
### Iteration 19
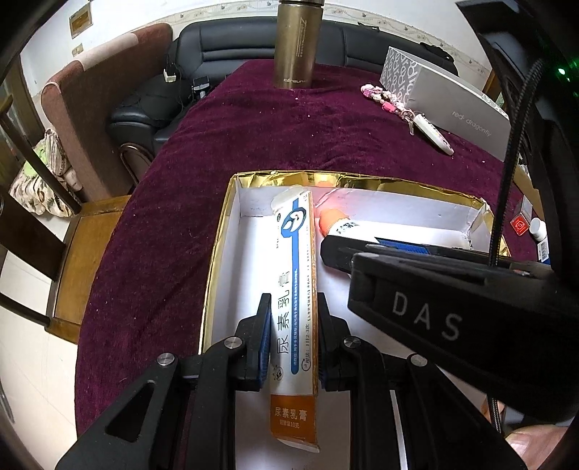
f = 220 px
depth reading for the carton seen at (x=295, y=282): 99 mm
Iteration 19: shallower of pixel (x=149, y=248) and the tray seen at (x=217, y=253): the tray seen at (x=217, y=253)

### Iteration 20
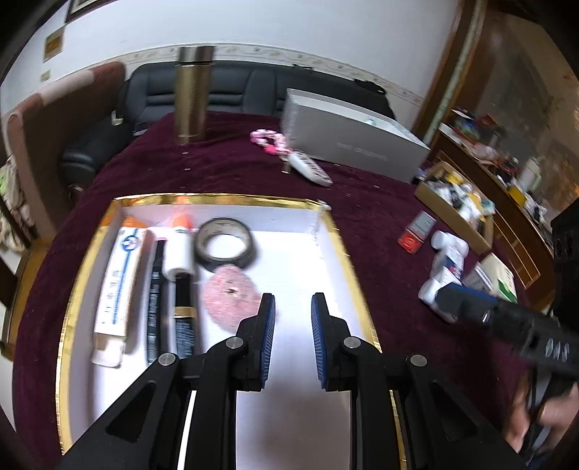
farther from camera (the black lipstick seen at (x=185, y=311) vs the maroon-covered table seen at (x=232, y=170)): the maroon-covered table
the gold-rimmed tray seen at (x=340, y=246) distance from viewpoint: 200 mm
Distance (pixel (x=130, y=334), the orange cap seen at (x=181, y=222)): 115 mm
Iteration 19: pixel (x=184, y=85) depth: 856 mm
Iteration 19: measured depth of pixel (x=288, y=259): 110 mm
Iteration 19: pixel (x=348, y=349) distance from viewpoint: 70 mm
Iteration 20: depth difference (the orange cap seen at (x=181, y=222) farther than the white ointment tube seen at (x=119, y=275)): 50 mm
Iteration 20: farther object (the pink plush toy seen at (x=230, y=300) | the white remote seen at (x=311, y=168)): the white remote
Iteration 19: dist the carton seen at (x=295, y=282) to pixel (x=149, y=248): 110 mm
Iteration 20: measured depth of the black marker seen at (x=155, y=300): 147 mm
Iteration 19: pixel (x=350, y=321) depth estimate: 130 mm
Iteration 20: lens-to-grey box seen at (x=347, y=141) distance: 356 mm
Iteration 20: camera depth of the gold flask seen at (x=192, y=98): 285 mm
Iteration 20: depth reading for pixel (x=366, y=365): 64 mm
